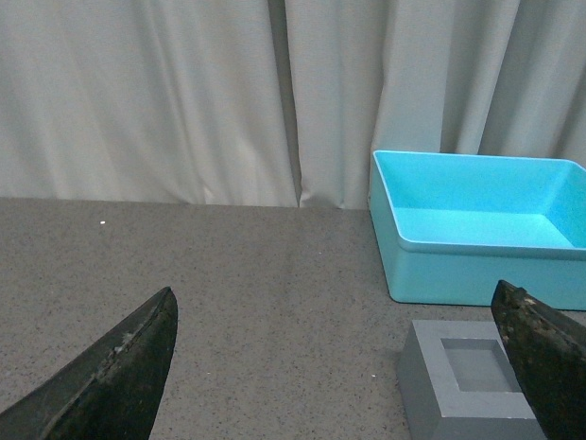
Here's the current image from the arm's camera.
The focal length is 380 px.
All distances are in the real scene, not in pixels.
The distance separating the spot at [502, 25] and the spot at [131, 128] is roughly 21in.
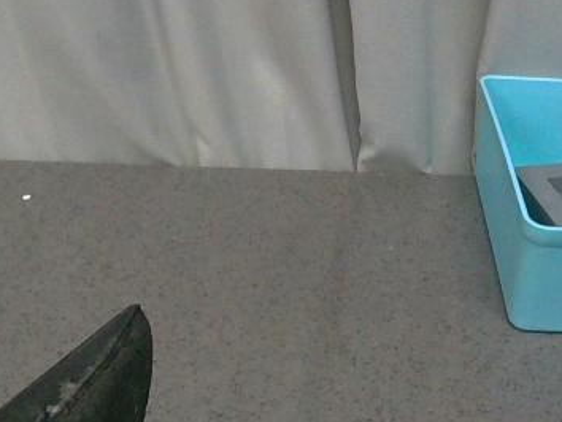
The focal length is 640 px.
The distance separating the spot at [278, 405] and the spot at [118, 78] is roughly 14in.
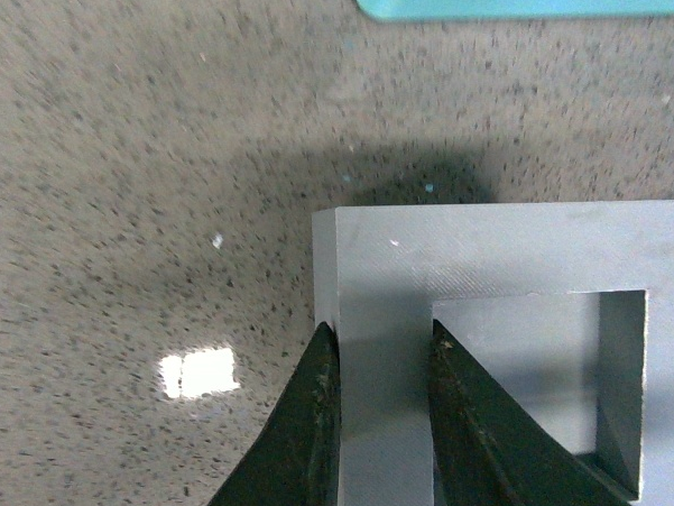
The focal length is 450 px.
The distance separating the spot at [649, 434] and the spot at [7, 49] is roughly 9in.
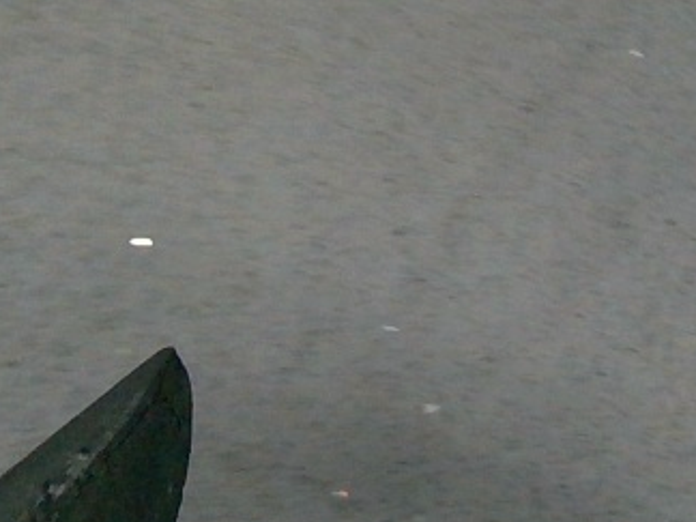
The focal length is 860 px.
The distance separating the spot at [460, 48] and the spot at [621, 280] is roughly 5in.
